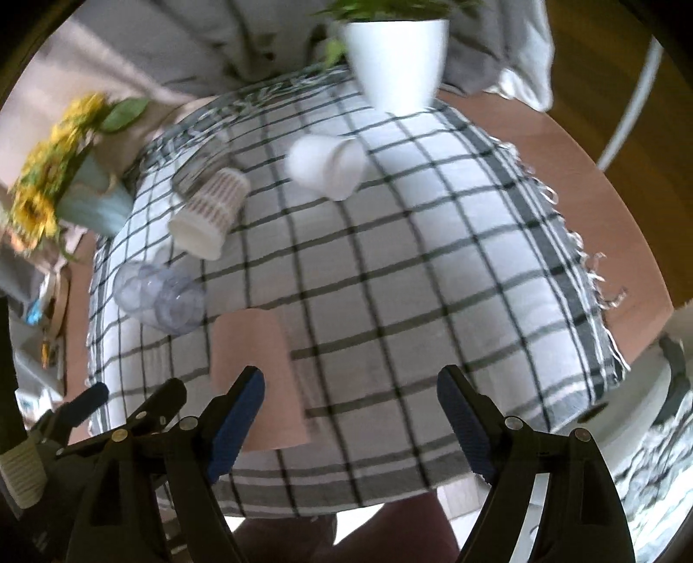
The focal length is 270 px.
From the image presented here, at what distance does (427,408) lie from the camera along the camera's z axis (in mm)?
198

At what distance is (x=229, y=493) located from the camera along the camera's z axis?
195 millimetres

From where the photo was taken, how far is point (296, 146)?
0.240 m

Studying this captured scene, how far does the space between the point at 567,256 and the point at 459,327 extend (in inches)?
6.02

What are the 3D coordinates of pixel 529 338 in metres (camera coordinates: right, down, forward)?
(0.160, 0.036, 0.198)

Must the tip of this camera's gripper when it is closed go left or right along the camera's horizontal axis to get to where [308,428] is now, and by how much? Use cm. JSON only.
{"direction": "left", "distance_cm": 3.7}

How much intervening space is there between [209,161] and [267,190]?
10.4cm

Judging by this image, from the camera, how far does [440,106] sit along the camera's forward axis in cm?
30.7

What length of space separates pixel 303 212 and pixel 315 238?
0.039 metres

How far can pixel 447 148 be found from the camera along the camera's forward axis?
0.915 ft

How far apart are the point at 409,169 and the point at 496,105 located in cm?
25.1

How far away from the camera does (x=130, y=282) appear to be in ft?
0.711

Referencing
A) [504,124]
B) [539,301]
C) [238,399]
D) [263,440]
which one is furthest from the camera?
[504,124]

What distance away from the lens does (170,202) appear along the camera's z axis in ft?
1.121

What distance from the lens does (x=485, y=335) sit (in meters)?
0.207

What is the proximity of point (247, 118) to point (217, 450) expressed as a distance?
0.500 metres

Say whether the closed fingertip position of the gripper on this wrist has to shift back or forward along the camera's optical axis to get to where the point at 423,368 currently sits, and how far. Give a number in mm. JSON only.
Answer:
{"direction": "forward", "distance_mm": 80}

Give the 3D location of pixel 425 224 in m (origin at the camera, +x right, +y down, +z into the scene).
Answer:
(0.074, -0.073, 0.250)

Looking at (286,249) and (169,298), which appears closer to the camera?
(169,298)

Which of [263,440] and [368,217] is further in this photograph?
[368,217]

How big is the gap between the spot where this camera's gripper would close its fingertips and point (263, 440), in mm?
91

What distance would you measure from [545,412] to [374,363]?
16.6cm

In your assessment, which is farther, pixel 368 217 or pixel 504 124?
pixel 504 124

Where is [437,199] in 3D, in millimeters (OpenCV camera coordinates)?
(92, -103, 257)

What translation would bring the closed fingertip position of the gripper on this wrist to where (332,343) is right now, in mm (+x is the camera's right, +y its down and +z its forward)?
(-16, 3, 100)

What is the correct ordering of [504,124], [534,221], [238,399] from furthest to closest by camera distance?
[504,124] > [534,221] > [238,399]

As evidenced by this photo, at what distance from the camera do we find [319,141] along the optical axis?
0.228 m
